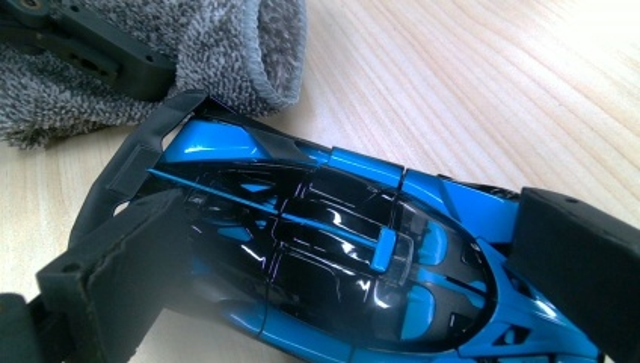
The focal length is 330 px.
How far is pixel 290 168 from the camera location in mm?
100

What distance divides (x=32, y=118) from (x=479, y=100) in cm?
19.3

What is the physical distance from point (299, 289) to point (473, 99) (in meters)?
0.117

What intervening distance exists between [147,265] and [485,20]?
7.53 inches

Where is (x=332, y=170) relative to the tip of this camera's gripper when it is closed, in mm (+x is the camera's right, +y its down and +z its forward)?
(-5, -10, -13)

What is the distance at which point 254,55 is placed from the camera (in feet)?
0.358

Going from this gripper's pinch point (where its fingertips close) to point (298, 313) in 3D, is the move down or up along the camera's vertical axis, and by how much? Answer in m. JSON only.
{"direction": "down", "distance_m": 0.028}

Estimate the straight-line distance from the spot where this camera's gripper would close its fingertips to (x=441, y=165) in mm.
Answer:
47

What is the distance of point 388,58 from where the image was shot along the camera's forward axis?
164mm

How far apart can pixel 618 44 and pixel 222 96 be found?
18.6 cm

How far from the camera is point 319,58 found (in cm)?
16.8

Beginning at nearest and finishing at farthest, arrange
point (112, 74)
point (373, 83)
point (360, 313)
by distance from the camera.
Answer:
1. point (360, 313)
2. point (112, 74)
3. point (373, 83)

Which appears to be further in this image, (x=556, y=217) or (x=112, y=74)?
(x=112, y=74)

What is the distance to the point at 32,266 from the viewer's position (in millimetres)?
126

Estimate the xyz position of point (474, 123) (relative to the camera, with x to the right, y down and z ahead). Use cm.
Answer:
(6.7, -2.5, 14.2)

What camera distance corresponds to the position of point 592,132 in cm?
13.5

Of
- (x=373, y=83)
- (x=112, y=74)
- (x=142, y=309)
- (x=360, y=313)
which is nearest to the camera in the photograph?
(x=142, y=309)

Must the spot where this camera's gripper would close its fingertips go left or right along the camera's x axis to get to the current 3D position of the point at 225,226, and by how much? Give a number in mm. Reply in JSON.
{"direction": "left", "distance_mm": 35}

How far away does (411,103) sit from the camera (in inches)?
5.88

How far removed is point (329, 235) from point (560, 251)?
0.052m

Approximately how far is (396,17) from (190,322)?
176 mm

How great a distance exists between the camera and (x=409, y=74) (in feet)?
0.517

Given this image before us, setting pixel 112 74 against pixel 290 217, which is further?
pixel 112 74

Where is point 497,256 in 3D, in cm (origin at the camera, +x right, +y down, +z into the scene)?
(4.6, 1.9, 8.5)

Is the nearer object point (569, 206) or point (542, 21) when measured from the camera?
point (569, 206)

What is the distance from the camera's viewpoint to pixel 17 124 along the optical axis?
13.8 centimetres

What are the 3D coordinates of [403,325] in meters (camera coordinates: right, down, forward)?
(0.021, 0.036, 0.082)
